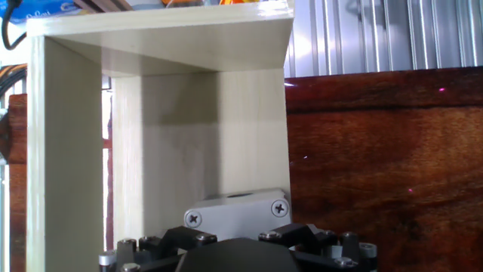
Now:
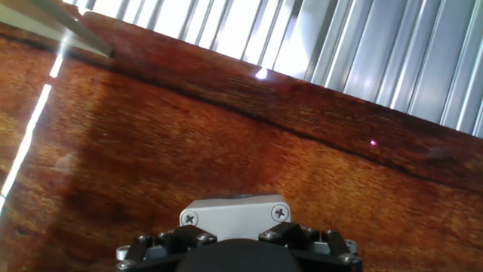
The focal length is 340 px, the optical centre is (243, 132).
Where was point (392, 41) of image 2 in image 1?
[457, 21]
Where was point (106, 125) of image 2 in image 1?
[292, 151]
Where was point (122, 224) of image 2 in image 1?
[331, 210]
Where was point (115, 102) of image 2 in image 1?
[291, 133]
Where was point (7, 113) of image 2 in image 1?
hidden
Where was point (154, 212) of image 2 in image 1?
[349, 195]
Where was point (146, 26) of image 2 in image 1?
[289, 75]
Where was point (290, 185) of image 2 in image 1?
[432, 142]
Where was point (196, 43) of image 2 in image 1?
[328, 73]
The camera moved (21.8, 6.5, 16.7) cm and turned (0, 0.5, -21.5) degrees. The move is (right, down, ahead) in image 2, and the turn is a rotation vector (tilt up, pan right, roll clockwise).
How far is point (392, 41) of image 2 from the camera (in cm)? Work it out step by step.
In image 1: (457, 21)
Lens distortion: small
With the camera's turn undone = (457, 21) rotated by (0, -0.5, 21.5) degrees = (479, 107)
Disparity in x = 479 - 392 = 87 px
Pixels from centre = 479 - 243 = 236 px
Depth = (focal length × move right - pixels from centre × move ahead) / disparity = (340 × 21.8 - 236 × 16.7) / 87 = (7412 - 3941.2) / 87 = 3470.8 / 87 = 39.9 cm
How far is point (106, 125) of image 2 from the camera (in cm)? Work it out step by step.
In image 1: (292, 151)
Lens distortion: small
With the camera's turn undone = (292, 151) rotated by (0, -0.5, 21.5) degrees = (279, 167)
Disparity in x = 279 - 106 = 173 px
Pixels from centre = 279 - 243 = 36 px
Depth = (focal length × move right - pixels from centre × move ahead) / disparity = (340 × 21.8 - 36 × 16.7) / 173 = (7412 - 601.2) / 173 = 6810.8 / 173 = 39.4 cm
